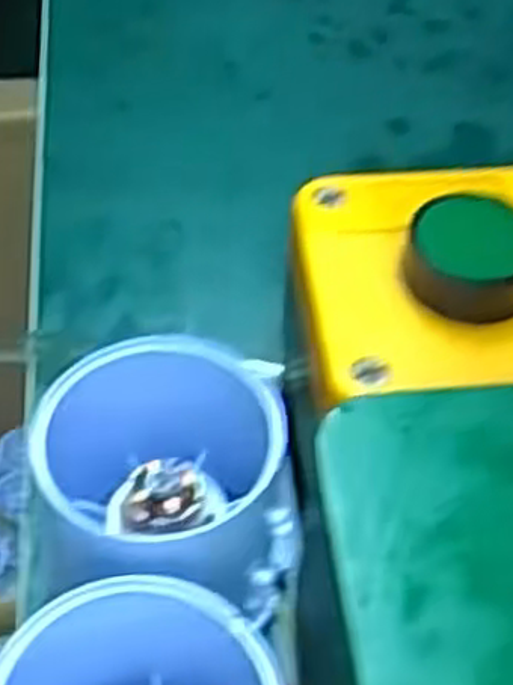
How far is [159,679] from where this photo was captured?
0.219 meters

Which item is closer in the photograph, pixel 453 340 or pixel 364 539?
pixel 364 539

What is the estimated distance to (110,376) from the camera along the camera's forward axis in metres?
0.235

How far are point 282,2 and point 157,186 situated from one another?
11.9 centimetres

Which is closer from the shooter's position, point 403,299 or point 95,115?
point 403,299

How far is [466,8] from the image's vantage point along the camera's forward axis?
414 millimetres

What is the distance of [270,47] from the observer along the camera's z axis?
39.6cm

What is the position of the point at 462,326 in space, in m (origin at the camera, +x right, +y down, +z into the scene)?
(0.043, -0.003, 0.225)

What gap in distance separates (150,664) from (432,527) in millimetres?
71

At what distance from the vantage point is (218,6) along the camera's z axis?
1.345 ft

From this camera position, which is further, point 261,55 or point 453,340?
point 261,55

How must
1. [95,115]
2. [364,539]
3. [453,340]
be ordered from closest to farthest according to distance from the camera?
[364,539], [453,340], [95,115]

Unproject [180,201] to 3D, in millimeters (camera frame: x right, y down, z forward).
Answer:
(-24, -45, 336)

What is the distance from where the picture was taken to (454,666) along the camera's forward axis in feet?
0.557

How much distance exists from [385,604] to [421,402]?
0.043 metres

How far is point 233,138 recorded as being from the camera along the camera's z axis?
36.3 centimetres

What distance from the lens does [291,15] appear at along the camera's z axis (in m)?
0.410

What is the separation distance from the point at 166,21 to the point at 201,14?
0.044 ft

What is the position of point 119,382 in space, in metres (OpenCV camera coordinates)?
(-0.031, 0.009, 0.238)

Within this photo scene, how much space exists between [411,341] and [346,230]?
34 millimetres

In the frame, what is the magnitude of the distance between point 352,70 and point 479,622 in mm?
259

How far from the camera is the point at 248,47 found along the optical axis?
39.2 centimetres

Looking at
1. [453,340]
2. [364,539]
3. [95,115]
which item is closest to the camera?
[364,539]
